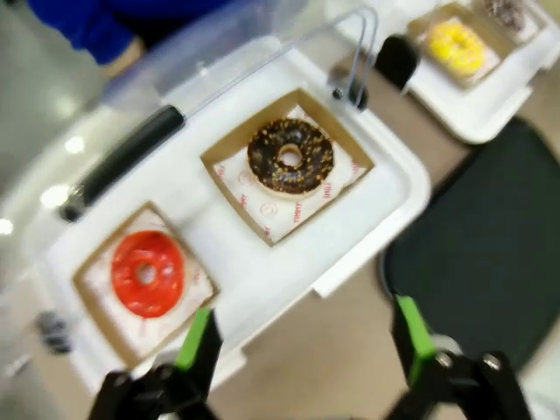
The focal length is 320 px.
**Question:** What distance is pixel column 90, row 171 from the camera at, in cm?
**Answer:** Around 14.8 centimeters.

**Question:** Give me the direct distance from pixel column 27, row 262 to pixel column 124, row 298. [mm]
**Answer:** My estimate is 158 millimeters.

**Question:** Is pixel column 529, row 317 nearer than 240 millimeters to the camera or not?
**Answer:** nope

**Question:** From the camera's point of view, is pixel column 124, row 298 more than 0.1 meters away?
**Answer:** yep

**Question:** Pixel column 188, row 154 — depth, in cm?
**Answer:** That's 37.1 centimeters.

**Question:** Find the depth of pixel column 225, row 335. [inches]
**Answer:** 12.7 inches.

